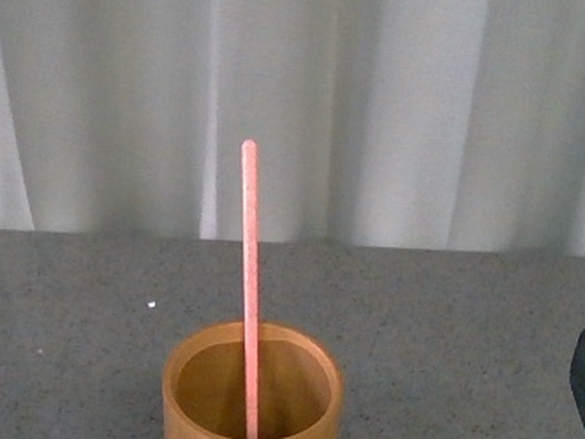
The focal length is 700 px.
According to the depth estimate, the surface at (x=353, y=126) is 61 centimeters from the camera.
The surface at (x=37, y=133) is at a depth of 58 centimeters.
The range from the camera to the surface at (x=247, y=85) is 56 centimeters.
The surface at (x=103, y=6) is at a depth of 54 centimeters.
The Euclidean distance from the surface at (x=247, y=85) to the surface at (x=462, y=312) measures 25 centimeters.
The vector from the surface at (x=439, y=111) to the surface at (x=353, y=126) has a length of 7 centimeters.
